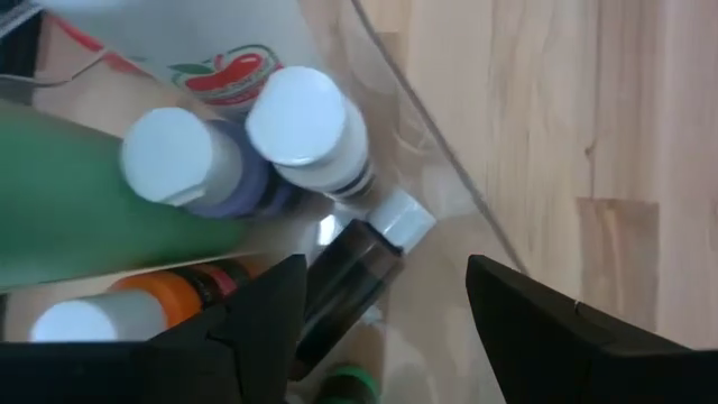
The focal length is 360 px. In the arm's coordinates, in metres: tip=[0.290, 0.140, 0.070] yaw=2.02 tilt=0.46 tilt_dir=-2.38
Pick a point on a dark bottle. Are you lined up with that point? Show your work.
Dark bottle: at (355, 268)
Going straight down, the gripper lands at: (406, 255)
Gap right in the picture ≈ -0.020 m
Gap up in the picture ≈ -0.004 m
Picture right, in the arm's axes = (cos(yaw), sin(yaw)) = (cos(2.02), sin(2.02)) = (-0.434, 0.901)
Picture up, in the arm's axes = (-sin(yaw), cos(yaw)) = (-0.901, -0.434)
Move = gap right * picture right + gap up * picture up = -0.020 * (-0.434, 0.901) + (-0.004) * (-0.901, -0.434) = (0.012, -0.016) m
New position = tip + move = (0.290, 0.140) + (0.012, -0.016) = (0.302, 0.124) m
Distance to move = sqrt(0.012^2 + (-0.016)^2) = 0.02000 m
Lined up (within 0.02 m)? 0.02000 >= 0.02, so no
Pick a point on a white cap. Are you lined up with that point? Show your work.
White cap: at (118, 315)
Going straight down, the gripper lands at: (406, 255)
Gap right in the picture ≈ -0.076 m
Gap up in the picture ≈ -0.012 m
Picture right, in the arm's axes = (cos(yaw), sin(yaw)) = (cos(2.02), sin(2.02)) = (-0.434, 0.901)
Picture up, in the arm's axes = (-sin(yaw), cos(yaw)) = (-0.901, -0.434)
Move = gap right * picture right + gap up * picture up = -0.076 * (-0.434, 0.901) + (-0.012) * (-0.901, -0.434) = (0.044, -0.063) m
New position = tip + move = (0.290, 0.140) + (0.044, -0.063) = (0.334, 0.077) m
Distance to move = sqrt(0.044^2 + (-0.063)^2) = 0.077 m
Lined up (within 0.02 m)? 0.077 >= 0.02, so no
